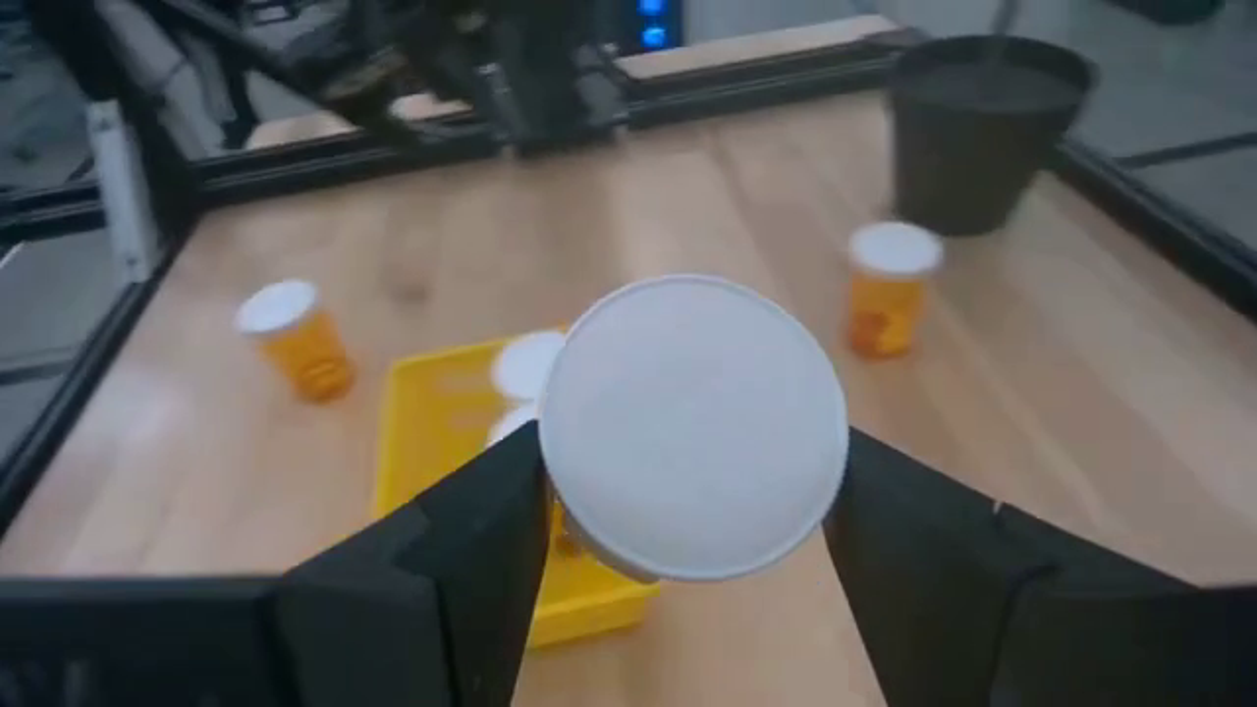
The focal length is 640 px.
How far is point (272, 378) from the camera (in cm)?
41.7
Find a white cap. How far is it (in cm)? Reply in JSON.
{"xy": [696, 403], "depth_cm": 9.8}
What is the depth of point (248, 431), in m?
0.384
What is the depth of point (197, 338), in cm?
45.5
